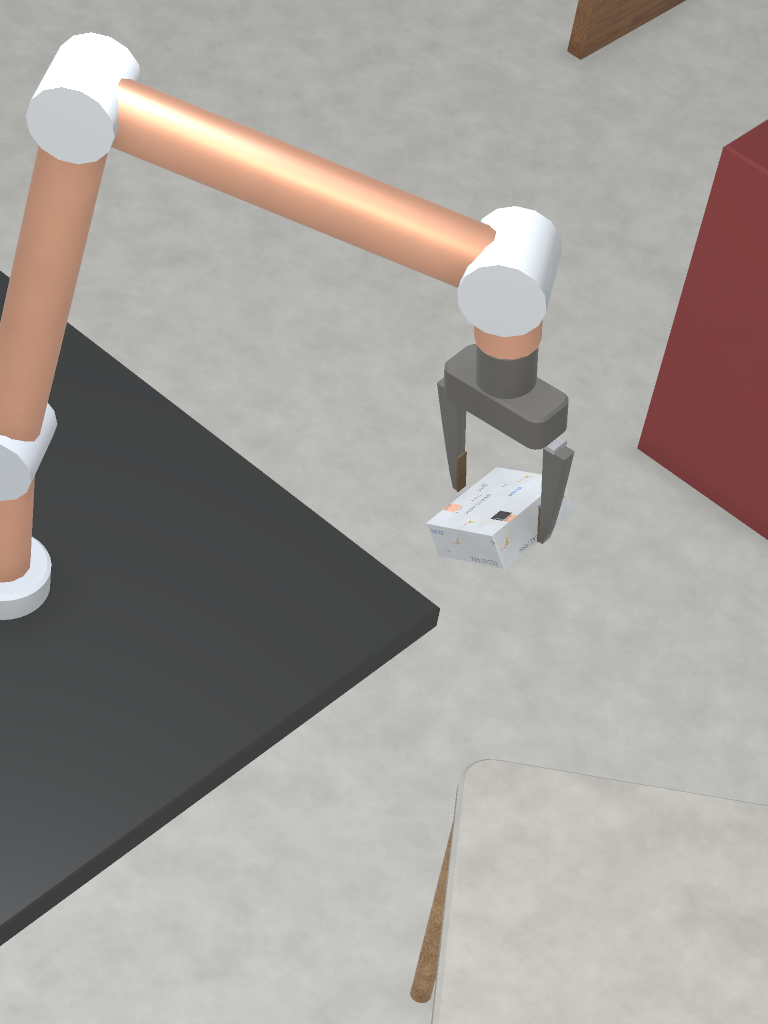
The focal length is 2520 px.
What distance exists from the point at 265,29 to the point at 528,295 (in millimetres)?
2867

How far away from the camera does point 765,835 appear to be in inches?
116.04

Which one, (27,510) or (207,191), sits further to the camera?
(207,191)

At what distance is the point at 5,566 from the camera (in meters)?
2.38

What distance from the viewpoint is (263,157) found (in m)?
2.00

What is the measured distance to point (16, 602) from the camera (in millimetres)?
2391

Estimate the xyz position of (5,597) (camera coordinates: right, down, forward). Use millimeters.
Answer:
(-358, 81, 2384)

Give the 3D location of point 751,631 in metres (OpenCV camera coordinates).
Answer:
(0.556, 0.181, 3.817)

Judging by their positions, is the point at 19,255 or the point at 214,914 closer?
the point at 19,255

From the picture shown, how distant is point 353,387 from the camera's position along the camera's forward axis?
4.08 meters

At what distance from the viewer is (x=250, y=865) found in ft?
11.11

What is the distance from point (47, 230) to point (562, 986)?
43.97 inches

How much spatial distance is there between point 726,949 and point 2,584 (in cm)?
95.9

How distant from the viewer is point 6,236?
4228mm

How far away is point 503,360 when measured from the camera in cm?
206.9

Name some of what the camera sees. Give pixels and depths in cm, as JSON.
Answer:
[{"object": "box", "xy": [494, 519], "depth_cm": 219.5}]

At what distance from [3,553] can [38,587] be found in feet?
0.18

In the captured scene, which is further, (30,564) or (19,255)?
(30,564)
